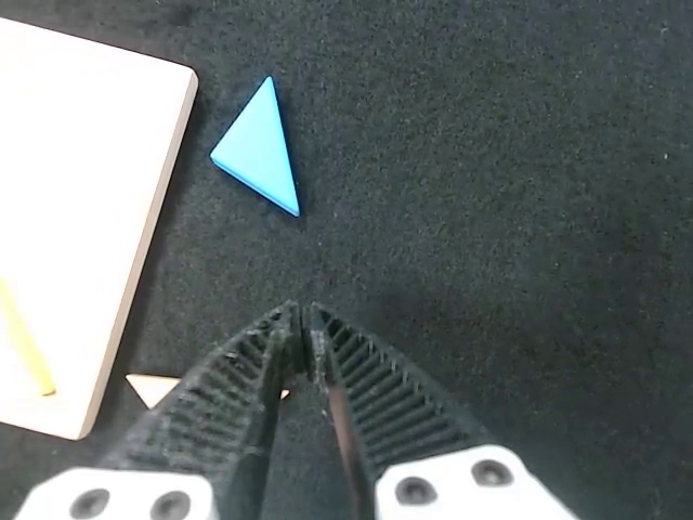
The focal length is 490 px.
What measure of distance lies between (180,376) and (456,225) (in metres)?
0.103

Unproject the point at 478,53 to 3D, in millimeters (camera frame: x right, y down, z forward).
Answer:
(50, -72, 179)

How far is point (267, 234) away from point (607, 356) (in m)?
0.120

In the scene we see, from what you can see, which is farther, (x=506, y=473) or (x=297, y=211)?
(x=297, y=211)

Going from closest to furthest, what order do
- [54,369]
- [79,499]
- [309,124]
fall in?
[79,499] → [54,369] → [309,124]

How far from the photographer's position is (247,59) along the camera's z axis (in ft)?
0.565

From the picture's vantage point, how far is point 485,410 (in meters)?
0.159

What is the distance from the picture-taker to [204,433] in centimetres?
8.6

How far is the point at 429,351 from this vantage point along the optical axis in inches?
6.33

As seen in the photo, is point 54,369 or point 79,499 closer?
point 79,499

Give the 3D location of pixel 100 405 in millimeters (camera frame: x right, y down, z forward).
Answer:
(-74, 47, 151)

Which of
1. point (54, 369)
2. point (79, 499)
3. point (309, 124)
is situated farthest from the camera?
point (309, 124)

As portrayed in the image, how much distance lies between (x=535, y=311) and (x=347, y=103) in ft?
0.314

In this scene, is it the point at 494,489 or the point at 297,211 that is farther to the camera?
the point at 297,211

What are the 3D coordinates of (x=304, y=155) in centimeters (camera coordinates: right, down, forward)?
(-1.2, -3.3, 16.8)

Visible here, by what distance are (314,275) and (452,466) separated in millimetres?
91

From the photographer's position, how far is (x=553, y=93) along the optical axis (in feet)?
0.584

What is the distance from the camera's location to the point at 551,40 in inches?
7.15

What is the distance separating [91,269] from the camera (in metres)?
0.152

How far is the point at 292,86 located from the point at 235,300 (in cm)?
7.7

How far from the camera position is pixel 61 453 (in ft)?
0.489

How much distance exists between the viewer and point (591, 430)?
0.160m

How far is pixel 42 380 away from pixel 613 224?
191 mm
